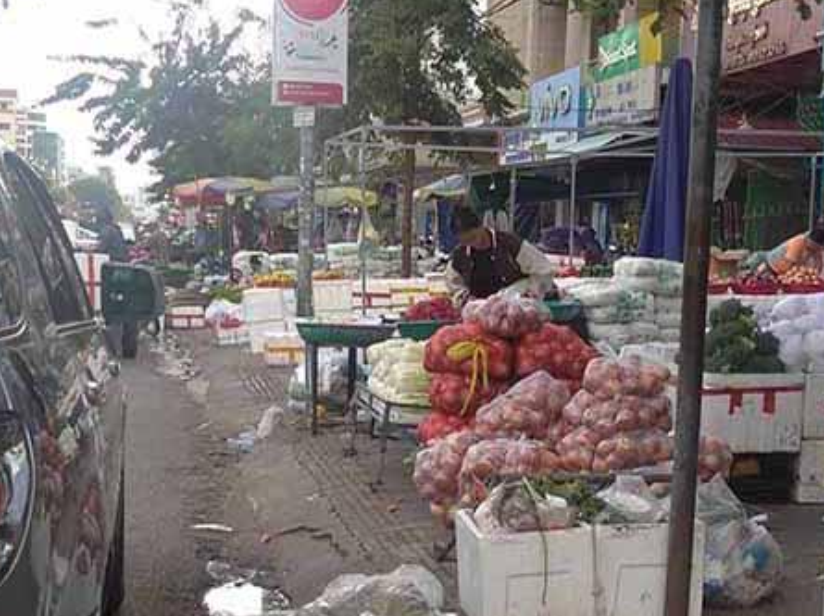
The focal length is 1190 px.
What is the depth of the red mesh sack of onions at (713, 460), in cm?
604.7
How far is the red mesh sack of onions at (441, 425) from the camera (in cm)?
712.9
